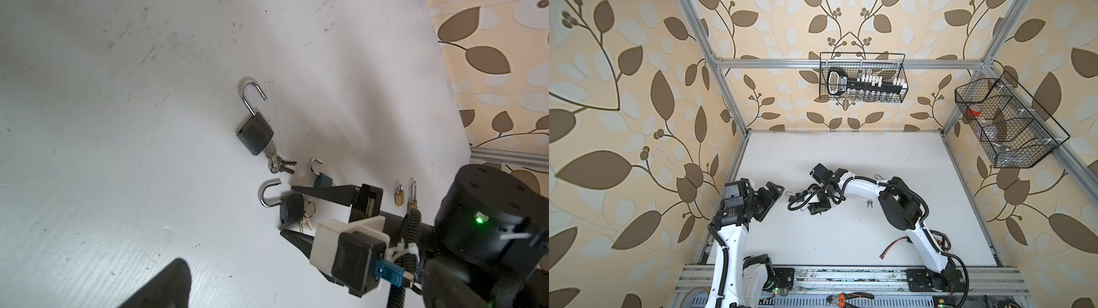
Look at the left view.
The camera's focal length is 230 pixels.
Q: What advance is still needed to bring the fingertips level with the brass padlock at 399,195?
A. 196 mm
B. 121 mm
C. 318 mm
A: C
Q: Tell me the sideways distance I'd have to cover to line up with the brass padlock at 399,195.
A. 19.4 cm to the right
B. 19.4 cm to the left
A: A
